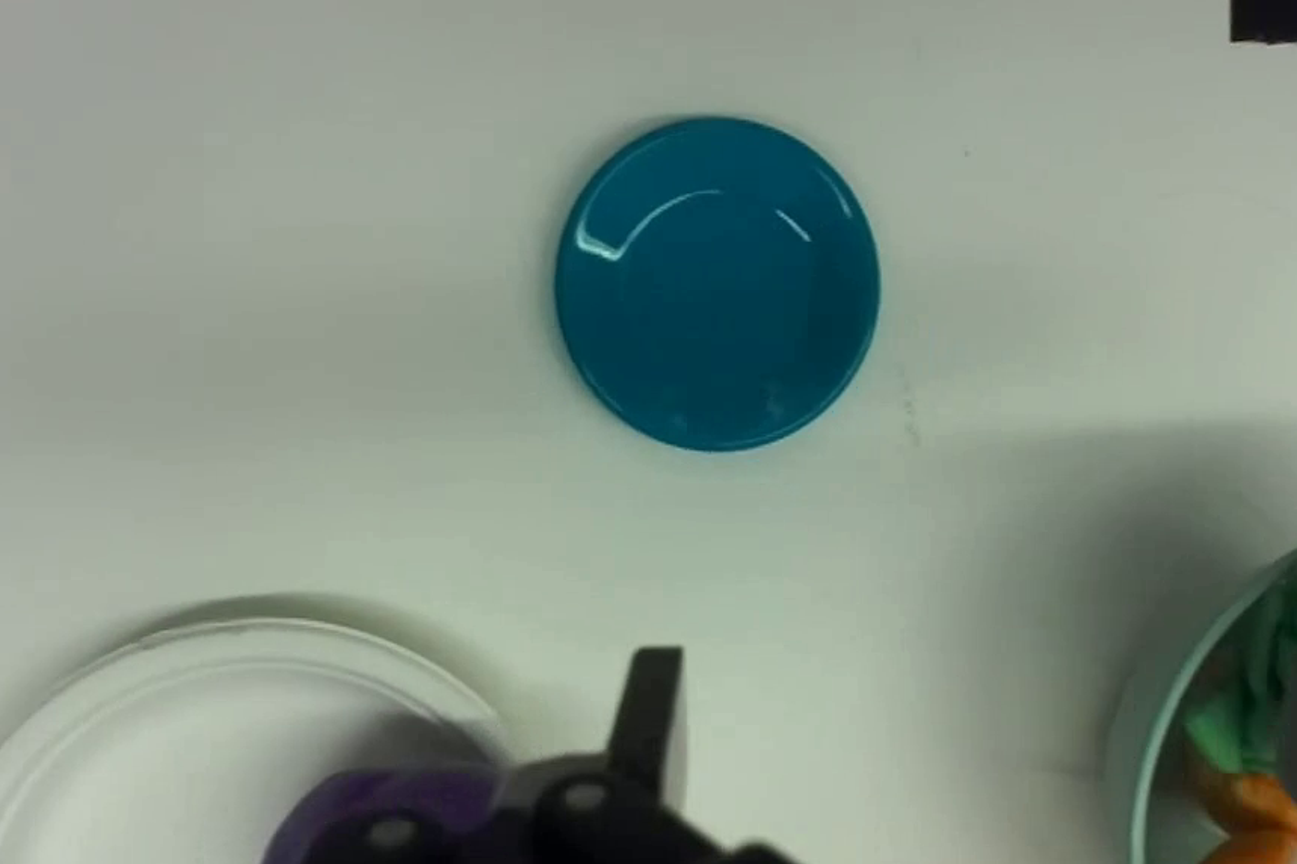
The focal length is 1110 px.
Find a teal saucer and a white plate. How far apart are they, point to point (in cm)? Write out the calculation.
Teal saucer: at (717, 287), depth ≈ 34.4 cm
White plate: at (97, 846), depth ≈ 32.8 cm
Difference across the image ≈ 24.9 cm
Depth difference = 34.4 − 32.8 = 1.6 cm
Distance = √(difference across the image² + depth difference²) = √(24.9² + 1.6²) = 25.0 cm
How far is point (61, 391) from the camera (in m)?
0.320
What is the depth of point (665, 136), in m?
0.334
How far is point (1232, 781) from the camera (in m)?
0.317
